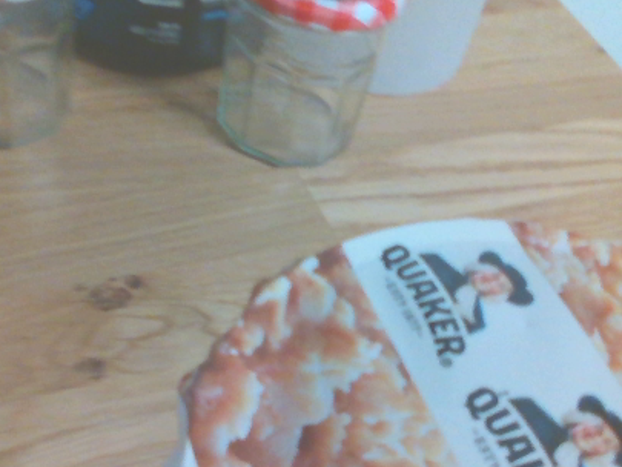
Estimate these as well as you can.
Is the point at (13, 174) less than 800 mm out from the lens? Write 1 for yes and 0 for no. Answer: 1
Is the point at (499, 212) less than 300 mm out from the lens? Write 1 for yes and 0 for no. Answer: 0
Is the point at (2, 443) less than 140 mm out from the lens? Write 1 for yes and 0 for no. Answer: 0
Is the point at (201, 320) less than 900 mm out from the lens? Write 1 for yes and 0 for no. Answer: 1
